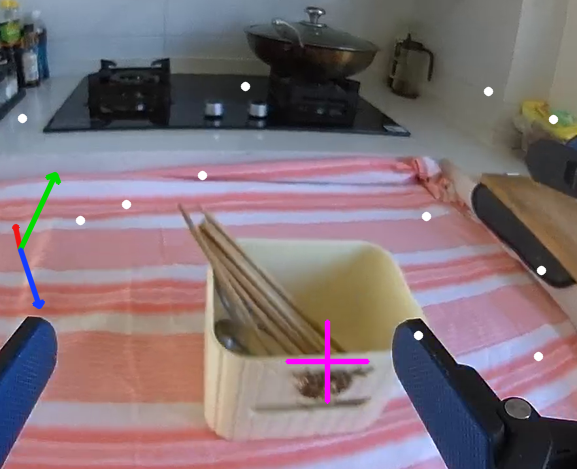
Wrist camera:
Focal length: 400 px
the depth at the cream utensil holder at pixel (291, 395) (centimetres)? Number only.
27.4
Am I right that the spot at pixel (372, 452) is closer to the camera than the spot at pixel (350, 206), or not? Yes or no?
Yes.
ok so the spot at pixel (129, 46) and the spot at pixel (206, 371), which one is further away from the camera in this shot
spot at pixel (129, 46)
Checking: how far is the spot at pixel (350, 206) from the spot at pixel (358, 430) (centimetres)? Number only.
39.5
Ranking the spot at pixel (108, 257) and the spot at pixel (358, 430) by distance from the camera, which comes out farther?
spot at pixel (108, 257)
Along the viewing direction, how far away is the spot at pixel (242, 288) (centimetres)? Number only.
32.2
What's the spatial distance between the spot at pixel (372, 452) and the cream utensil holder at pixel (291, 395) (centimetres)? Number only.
11.7
